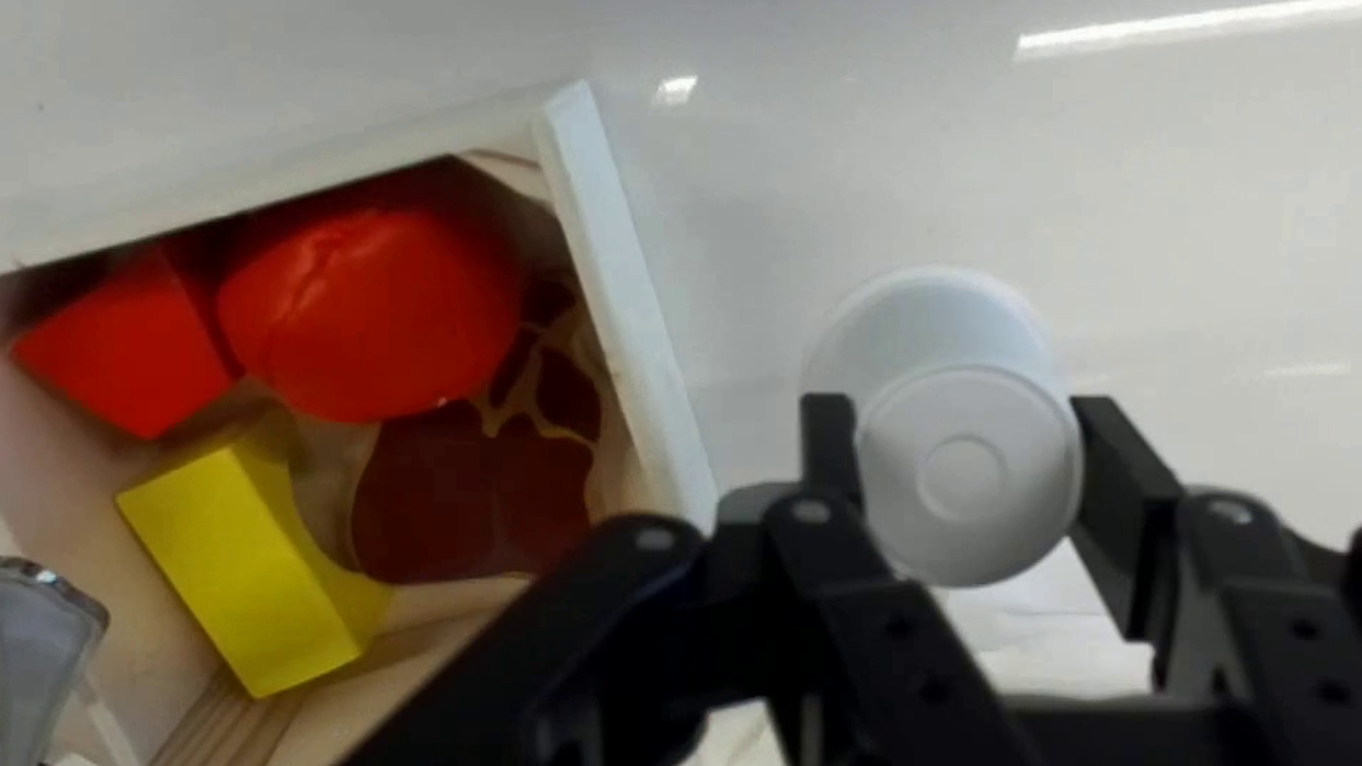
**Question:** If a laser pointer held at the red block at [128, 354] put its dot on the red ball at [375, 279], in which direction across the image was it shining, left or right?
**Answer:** right

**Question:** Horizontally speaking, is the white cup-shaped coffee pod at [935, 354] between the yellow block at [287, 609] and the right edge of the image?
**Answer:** yes

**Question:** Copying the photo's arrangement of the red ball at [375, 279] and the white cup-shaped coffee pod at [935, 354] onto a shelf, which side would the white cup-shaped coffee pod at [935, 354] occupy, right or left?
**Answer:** right

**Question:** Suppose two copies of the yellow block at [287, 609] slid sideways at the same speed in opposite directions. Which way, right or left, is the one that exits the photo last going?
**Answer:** right

